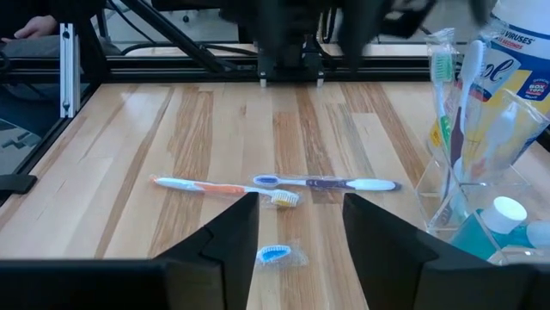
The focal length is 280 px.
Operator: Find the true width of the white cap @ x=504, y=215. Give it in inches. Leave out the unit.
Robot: 1
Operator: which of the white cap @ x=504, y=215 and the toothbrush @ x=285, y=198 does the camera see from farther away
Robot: toothbrush
